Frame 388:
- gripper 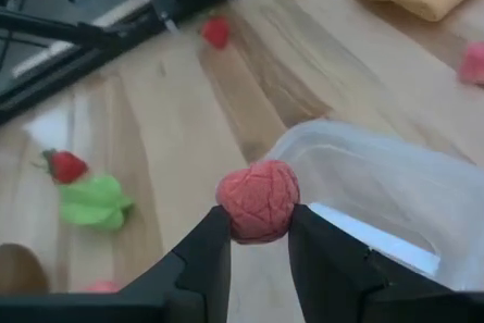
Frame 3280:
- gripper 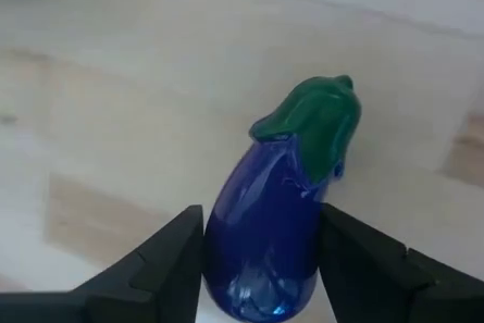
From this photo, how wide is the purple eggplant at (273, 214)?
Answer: 0.025 meters.
